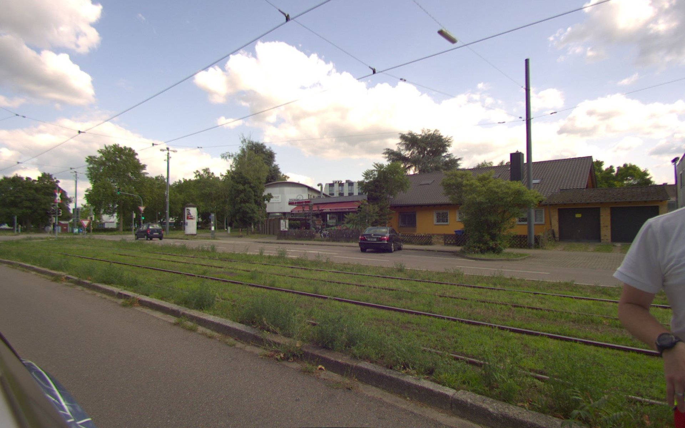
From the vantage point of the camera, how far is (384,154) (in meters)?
66.4

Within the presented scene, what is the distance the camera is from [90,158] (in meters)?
72.5

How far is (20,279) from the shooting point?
31.0ft

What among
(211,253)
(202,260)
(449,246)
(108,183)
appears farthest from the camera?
(108,183)

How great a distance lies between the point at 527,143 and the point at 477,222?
22.5 ft

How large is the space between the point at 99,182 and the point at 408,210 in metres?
68.4

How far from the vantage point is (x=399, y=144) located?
6151cm

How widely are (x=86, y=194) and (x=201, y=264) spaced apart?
230ft

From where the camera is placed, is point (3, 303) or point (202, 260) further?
point (202, 260)

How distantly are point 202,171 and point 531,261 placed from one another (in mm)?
66407

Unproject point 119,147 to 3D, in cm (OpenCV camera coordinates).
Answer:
(-4690, -1361, 7656)

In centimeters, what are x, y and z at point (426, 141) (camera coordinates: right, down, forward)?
(1550, -1195, 6155)

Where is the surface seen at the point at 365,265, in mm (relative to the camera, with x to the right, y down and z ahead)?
(1029, 1915, 13172)

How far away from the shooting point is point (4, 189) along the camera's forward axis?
235 ft

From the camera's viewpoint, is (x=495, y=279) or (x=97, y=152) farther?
(x=97, y=152)

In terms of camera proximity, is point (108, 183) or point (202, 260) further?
point (108, 183)

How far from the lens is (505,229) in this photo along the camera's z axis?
17.7 metres

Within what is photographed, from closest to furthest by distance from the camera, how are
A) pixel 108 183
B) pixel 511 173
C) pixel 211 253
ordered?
pixel 211 253 → pixel 511 173 → pixel 108 183

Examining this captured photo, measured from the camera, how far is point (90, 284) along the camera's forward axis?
7949 mm

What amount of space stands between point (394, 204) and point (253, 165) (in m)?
24.3

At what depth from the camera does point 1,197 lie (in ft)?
241

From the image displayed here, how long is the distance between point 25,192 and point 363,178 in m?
78.1

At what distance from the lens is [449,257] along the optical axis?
1790 cm
